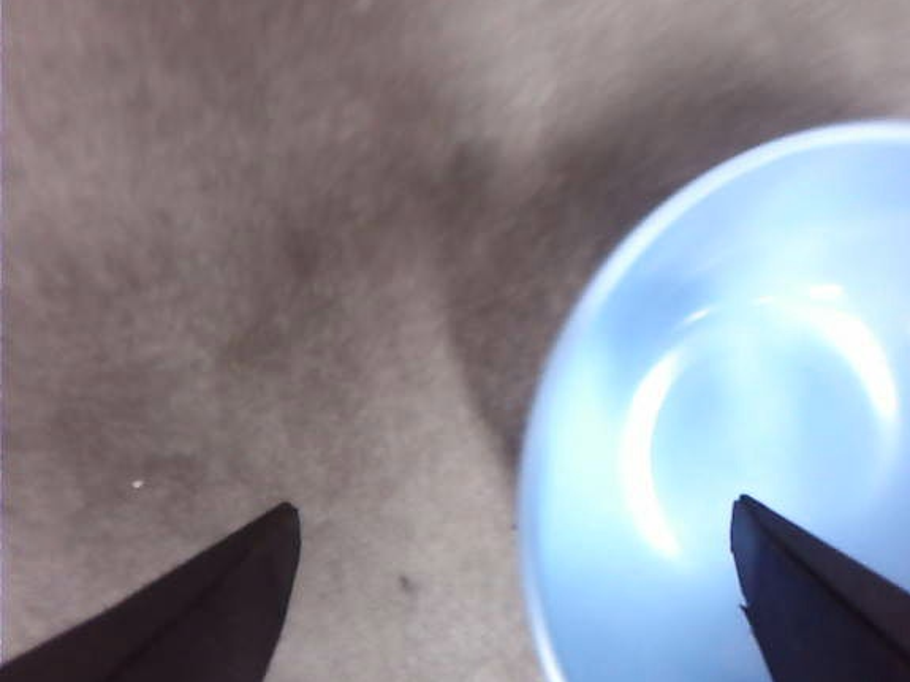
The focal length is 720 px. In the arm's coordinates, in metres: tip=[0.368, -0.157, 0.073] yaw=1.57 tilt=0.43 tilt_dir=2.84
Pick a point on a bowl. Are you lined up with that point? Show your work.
Bowl: pixel (776, 426)
Going straight down, the gripper lands at: (524, 520)
Gap right in the image ≈ 0.066 m
Gap up in the image ≈ 0.013 m
Image right, in the arm's axes = (cos(yaw), sin(yaw)) = (cos(1.57), sin(1.57)) = (0.001, 1.000)
Image up, in the arm's axes = (-sin(yaw), cos(yaw)) = (-1.000, 0.001)
Move = gap right × image right + gap up × image up = 0.066 × (0.001, 1.000) + 0.013 × (-1.000, 0.001) = (-0.013, 0.066) m
New position = tip + move = (0.368, -0.157) + (-0.013, 0.066) = (0.355, -0.091) m
Length of the move = √((-0.013)² + 0.066²) = 0.067 m
Lined up (within 0.02 m)? 0.067 ≥ 0.02, so no
